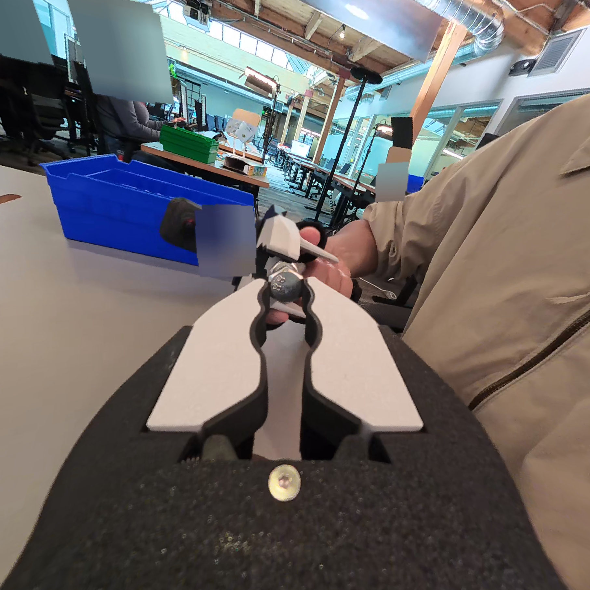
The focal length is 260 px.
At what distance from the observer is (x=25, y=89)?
2.423m

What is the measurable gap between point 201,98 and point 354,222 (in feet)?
13.240

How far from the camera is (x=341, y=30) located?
493.8 centimetres

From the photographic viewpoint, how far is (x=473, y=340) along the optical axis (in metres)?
0.312

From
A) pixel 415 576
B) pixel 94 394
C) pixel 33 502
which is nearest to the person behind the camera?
pixel 415 576

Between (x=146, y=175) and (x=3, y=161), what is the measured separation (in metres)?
3.416

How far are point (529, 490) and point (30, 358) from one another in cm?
45.1

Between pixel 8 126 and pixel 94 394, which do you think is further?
pixel 8 126

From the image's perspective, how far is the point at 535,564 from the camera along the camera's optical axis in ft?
0.140

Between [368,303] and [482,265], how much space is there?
0.938 feet

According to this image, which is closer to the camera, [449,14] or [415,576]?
[415,576]

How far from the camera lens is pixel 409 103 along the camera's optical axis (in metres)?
4.981

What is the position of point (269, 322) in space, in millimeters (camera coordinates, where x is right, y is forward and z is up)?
(-25, 247, -27)

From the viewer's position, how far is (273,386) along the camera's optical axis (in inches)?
10.81

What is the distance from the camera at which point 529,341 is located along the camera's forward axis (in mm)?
275

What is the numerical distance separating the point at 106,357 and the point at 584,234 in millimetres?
473

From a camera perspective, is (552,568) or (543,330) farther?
(543,330)

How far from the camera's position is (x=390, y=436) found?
0.060 meters

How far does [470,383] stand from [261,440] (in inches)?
10.02

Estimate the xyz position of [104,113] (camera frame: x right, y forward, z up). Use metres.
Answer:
(-1.290, 1.775, 1.223)

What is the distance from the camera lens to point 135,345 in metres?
0.265

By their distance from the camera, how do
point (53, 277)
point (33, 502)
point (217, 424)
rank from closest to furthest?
point (217, 424)
point (33, 502)
point (53, 277)

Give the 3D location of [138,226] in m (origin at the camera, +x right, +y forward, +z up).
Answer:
(-0.238, 0.394, 0.102)
